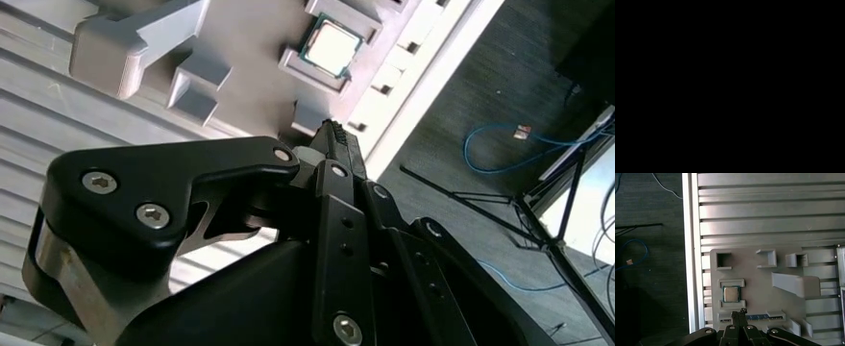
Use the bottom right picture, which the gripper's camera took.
Which is the far one, the point at [670, 206] or the cpu at [730, 294]? Format: JSON
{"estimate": "point at [670, 206]"}
Which is the far one, the point at [652, 331] or the long blue-green memory stick at [758, 317]? Format: JSON
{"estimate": "point at [652, 331]"}
Which has the larger distance to the camera, the grey fixture plate at [758, 288] or the point at [624, 217]? Format: JSON
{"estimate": "point at [624, 217]"}
Could you check which is nearer to the camera, the point at [744, 197] or the point at [641, 333]? Format: JSON
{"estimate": "point at [744, 197]"}
